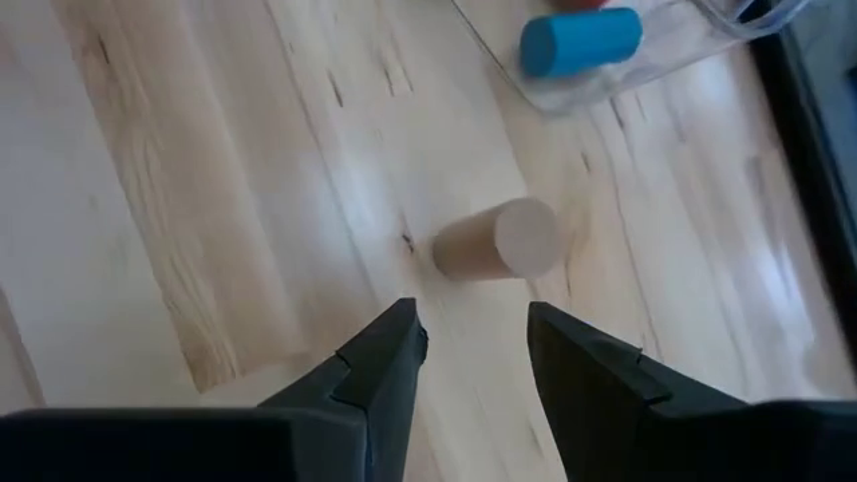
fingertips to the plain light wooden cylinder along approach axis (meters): 0.051
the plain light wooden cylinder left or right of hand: right
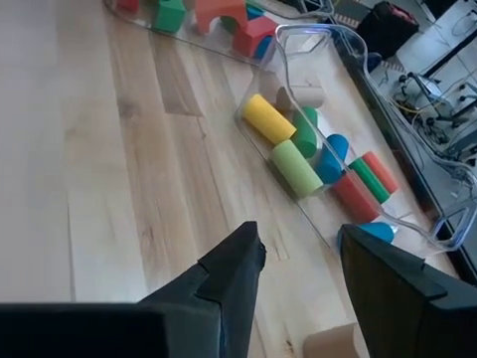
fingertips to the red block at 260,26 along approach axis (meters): 0.383
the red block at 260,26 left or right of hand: left
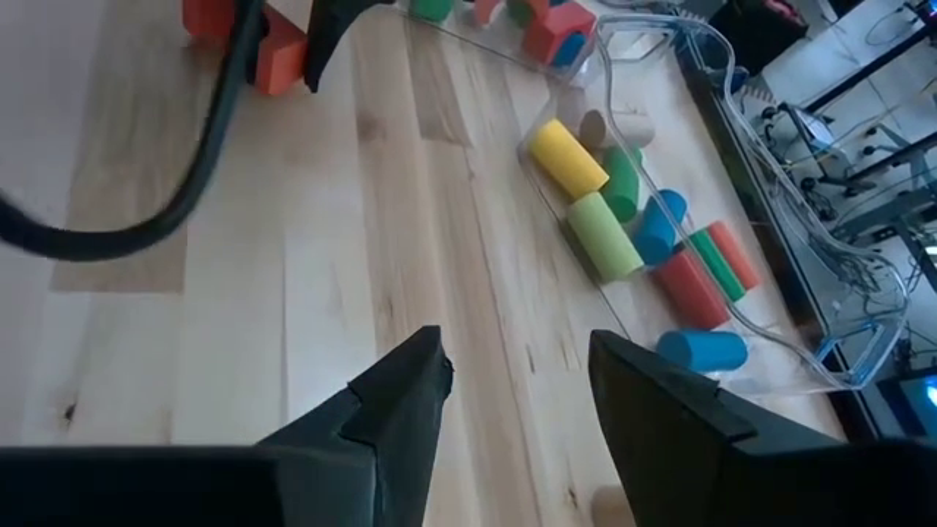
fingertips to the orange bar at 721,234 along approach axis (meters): 0.275
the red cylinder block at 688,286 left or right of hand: right
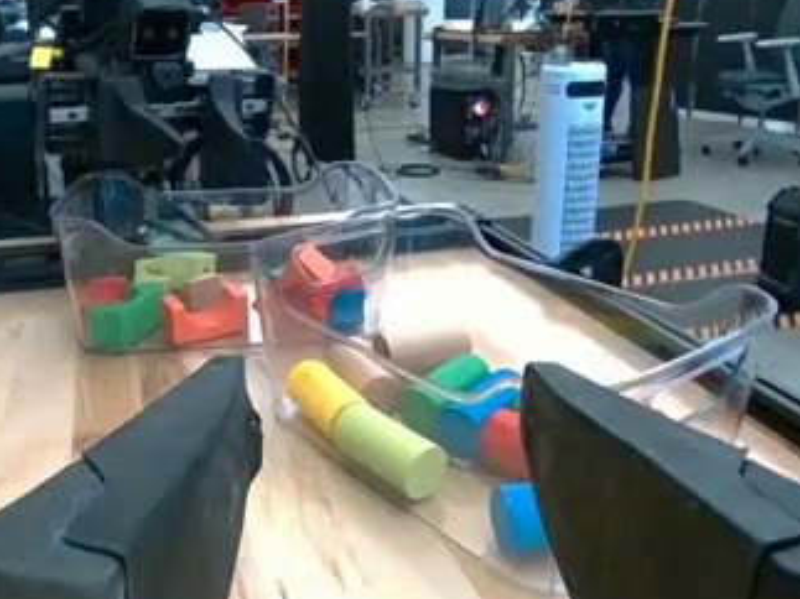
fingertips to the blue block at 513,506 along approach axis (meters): 0.205
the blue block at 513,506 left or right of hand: right
